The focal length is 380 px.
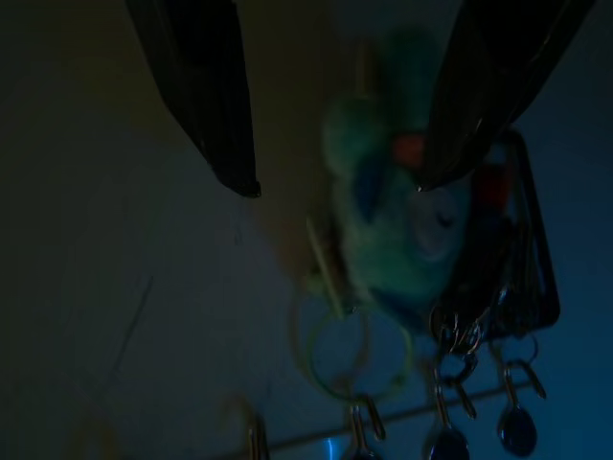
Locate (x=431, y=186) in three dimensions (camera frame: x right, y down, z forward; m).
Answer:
(0.035, -0.014, 0.106)

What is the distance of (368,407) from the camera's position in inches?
5.96

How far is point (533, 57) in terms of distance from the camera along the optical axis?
0.067 m

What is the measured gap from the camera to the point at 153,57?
69 mm

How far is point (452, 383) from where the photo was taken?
0.164 meters

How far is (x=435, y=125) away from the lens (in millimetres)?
97

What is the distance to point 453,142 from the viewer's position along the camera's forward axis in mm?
91

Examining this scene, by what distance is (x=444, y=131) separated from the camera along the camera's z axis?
0.306ft

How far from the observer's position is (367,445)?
0.484ft

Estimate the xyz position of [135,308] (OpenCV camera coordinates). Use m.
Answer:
(-0.062, 0.026, 0.137)

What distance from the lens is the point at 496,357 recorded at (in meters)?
0.173

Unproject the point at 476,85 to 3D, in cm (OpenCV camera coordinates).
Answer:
(3.5, -3.1, 7.6)
